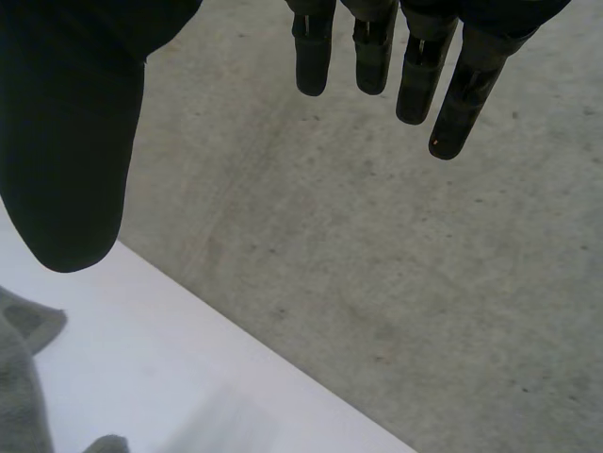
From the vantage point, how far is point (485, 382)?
653 millimetres

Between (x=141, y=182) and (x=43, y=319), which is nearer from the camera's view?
(x=43, y=319)

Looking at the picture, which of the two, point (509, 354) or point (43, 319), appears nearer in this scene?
point (43, 319)

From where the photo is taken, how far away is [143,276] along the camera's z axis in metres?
0.717

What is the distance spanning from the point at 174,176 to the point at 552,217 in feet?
2.279

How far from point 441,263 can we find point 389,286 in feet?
0.326

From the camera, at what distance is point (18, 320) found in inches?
17.00

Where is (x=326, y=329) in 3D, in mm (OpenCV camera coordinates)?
(54, 202, 707)

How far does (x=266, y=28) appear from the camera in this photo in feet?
2.284

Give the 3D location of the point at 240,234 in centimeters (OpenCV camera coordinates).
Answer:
(-11.3, 2.2, 73.2)

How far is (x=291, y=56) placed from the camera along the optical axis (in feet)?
2.261

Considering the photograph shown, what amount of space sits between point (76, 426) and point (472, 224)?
2.044 ft

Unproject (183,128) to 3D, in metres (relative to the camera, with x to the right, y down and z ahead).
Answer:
(-0.231, -0.190, 0.743)

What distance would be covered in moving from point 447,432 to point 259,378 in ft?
1.188

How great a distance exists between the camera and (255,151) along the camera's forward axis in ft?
2.344

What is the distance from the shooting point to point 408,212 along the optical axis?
661 mm

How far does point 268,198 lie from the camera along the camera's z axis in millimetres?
715

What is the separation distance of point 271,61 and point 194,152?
0.230 meters

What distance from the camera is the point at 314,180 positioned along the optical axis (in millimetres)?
694

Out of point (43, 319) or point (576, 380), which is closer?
point (43, 319)

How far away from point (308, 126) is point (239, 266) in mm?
300
